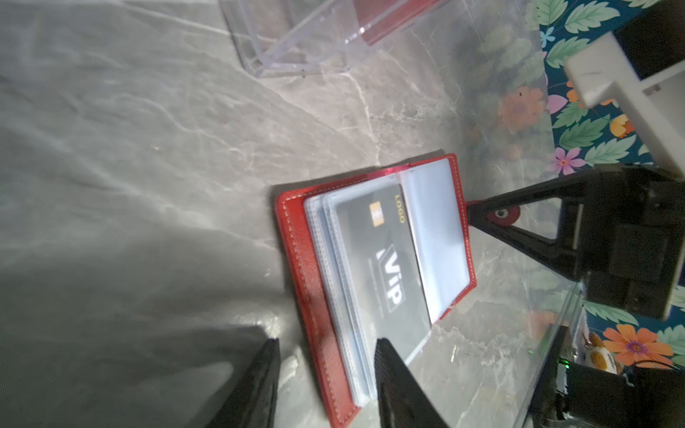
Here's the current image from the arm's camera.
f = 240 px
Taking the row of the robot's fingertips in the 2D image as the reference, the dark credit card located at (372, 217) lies above it.
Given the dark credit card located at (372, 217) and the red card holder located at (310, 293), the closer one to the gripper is the red card holder.
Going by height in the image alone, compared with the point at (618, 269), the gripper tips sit lower.
